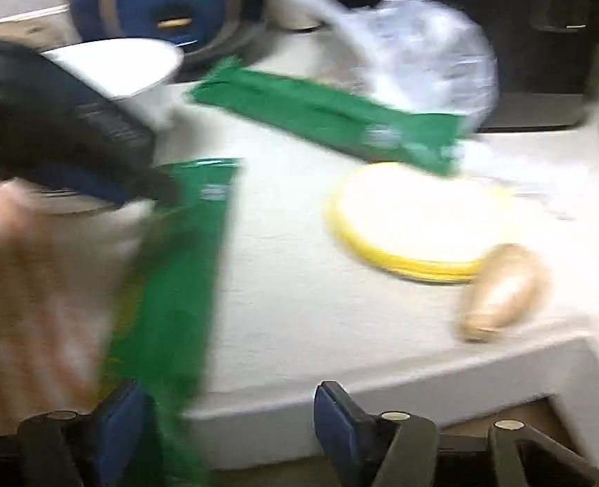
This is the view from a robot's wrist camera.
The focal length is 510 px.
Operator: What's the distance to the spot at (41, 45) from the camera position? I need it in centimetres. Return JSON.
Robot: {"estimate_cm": 44.6}
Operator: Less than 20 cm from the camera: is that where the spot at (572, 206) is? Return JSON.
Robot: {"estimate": false}
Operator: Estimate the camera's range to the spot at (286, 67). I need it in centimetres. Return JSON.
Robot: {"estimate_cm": 53.2}
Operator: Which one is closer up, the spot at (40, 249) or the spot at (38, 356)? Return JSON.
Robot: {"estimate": "spot at (38, 356)"}
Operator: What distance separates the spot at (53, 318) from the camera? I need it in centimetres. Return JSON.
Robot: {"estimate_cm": 24.0}
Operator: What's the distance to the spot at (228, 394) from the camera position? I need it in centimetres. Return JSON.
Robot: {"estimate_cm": 21.5}
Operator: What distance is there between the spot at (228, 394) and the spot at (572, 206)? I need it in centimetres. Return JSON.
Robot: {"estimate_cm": 28.0}
